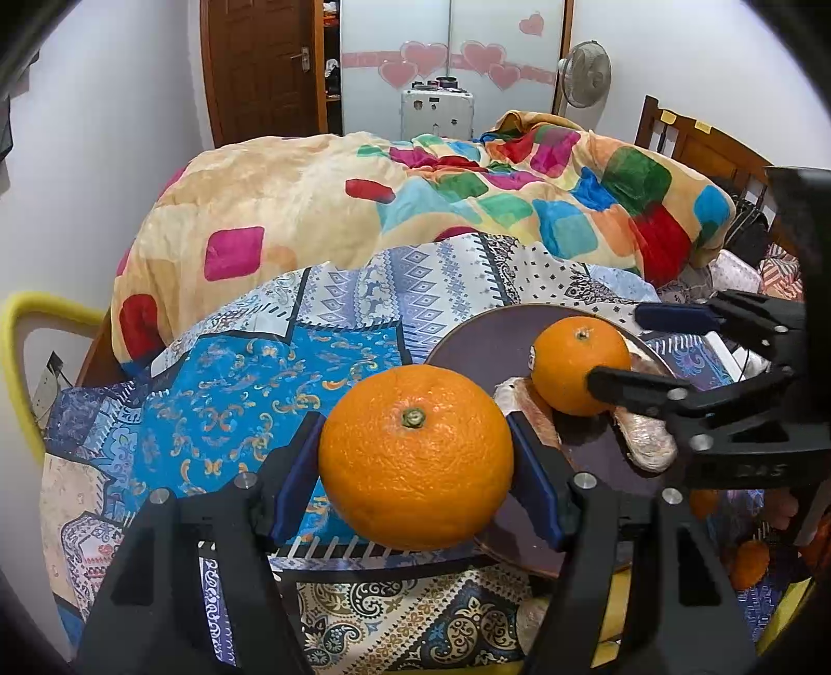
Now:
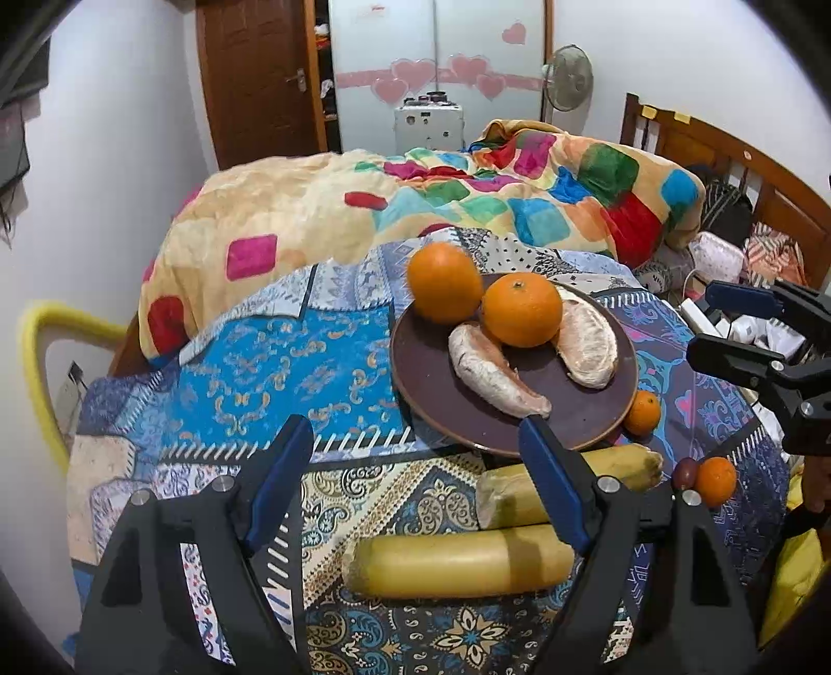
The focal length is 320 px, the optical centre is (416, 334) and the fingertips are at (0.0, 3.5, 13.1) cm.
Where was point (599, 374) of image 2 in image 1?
[663, 459]
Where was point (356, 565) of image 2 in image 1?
out of view
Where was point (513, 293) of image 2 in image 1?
[575, 346]
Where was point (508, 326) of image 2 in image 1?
[562, 387]
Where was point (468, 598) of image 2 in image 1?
out of view
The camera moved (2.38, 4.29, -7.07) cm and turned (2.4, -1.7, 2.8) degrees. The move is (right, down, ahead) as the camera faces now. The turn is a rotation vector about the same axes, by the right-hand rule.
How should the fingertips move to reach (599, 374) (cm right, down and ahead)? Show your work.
In image 1: (663, 459)
Lens distortion: too large to triangulate
Depth ≈ 19.9 cm
Right of the camera ≈ 12.9 cm
Down from the camera ≈ 2.8 cm
Offset = (right, down, depth) - fingertips = (12.9, 2.8, 19.9) - (0.0, 3.5, 13.1) = (12.9, -0.7, 6.8) cm
Between the fingers? no
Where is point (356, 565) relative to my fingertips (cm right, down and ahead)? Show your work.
In image 1: out of view, so can't triangulate
Depth ≈ 11.9 cm
Right of the camera ≈ -2.8 cm
Down from the camera ≈ 10.8 cm
Offset = (right, down, depth) - fingertips = (-2.8, 10.8, 11.9) - (0.0, 3.5, 13.1) = (-2.8, 7.3, -1.2) cm
Between the fingers? no
